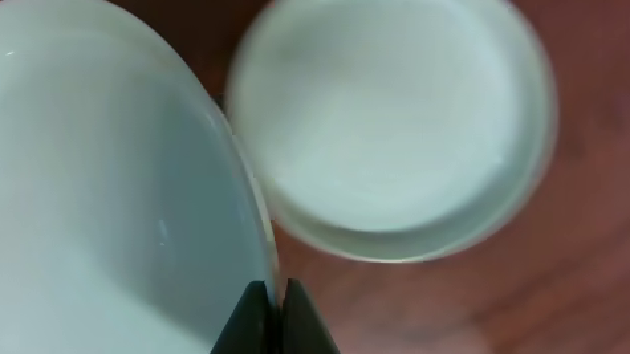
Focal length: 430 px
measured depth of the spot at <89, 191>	13 centimeters
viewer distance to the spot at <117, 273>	13 centimeters
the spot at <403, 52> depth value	28 centimeters
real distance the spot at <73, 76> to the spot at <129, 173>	3 centimeters
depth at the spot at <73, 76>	12 centimeters
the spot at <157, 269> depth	13 centimeters
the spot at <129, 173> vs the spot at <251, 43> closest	the spot at <129, 173>
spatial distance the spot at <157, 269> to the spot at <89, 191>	3 centimeters
